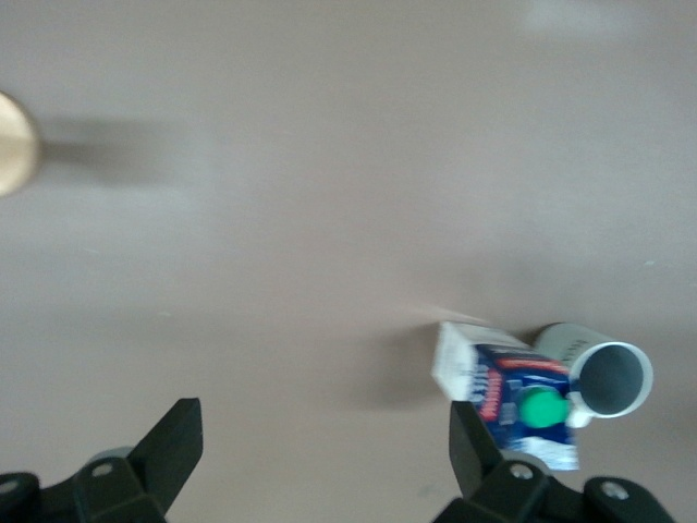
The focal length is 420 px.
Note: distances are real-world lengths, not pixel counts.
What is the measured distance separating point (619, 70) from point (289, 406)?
571mm

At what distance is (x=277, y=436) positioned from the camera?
532mm

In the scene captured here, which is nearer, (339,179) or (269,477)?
(339,179)

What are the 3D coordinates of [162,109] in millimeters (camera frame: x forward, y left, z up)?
(487, 220, 182)

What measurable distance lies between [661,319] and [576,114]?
28.0cm

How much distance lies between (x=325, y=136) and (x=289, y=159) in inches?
1.97

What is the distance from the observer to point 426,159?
50.2 cm

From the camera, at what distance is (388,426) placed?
535mm

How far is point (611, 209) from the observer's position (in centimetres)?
51.4

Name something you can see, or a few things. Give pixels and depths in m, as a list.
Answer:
- cup (607,377): 0.484 m
- milk (512,393): 0.339 m

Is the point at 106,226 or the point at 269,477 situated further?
the point at 269,477

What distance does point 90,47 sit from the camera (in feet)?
1.566

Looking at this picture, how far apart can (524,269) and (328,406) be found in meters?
0.297

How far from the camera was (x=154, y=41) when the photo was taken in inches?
18.85

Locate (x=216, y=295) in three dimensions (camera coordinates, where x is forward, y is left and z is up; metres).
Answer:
(0.512, 0.165, -0.036)

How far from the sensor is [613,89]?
1.638 feet

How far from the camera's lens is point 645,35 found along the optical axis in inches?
19.44

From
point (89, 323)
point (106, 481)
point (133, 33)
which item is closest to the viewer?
point (106, 481)
